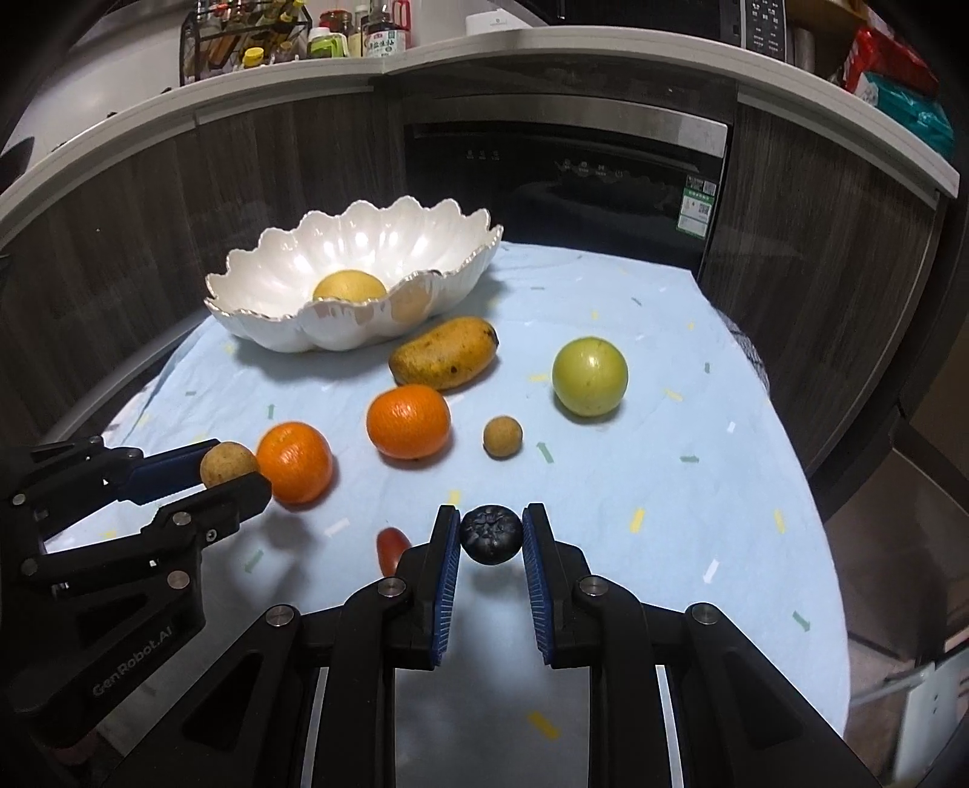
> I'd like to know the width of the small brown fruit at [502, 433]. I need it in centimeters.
2.1 cm.
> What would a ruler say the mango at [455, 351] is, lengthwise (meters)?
0.074 m.
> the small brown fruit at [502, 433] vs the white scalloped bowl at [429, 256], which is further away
The white scalloped bowl.
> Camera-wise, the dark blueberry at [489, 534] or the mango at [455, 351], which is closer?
The dark blueberry.
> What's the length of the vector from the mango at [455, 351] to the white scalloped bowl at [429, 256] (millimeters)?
210 mm.
